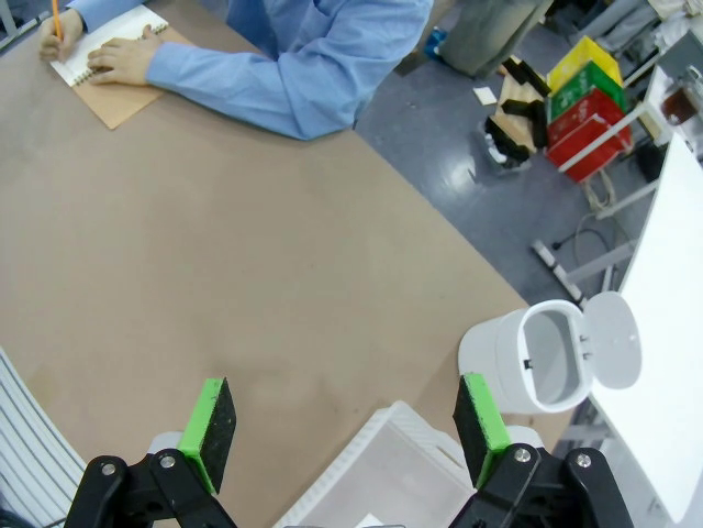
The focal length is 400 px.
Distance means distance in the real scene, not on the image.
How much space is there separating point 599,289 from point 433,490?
1.86 metres

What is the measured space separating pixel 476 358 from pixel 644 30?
3480 mm

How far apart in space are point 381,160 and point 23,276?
55.0cm

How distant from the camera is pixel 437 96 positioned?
6.225 feet

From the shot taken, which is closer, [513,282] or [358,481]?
[358,481]

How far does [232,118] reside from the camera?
549mm

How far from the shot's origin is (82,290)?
0.43 meters

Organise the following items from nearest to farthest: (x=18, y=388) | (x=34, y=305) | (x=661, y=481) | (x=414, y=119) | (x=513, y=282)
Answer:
(x=34, y=305) → (x=18, y=388) → (x=661, y=481) → (x=513, y=282) → (x=414, y=119)

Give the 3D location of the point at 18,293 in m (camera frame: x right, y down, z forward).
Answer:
(-0.440, 0.024, 0.396)

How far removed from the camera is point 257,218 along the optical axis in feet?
1.69

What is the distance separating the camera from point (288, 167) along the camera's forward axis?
549mm

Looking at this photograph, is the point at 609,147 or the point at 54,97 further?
the point at 609,147

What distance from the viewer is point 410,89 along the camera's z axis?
1857mm

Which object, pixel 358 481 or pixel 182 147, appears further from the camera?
pixel 182 147

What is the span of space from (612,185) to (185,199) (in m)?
2.59

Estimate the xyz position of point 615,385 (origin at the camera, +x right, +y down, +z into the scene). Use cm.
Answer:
(30.8, 12.9, 38.2)

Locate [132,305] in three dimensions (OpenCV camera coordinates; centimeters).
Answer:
(-26.9, 3.7, 44.1)

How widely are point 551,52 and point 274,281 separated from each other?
3122 mm

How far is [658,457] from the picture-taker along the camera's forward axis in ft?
1.96

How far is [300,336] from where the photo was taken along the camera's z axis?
1.601 ft

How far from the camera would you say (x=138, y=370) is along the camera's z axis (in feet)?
1.39

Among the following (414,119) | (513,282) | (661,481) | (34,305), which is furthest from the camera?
(414,119)

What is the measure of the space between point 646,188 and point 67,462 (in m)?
2.44
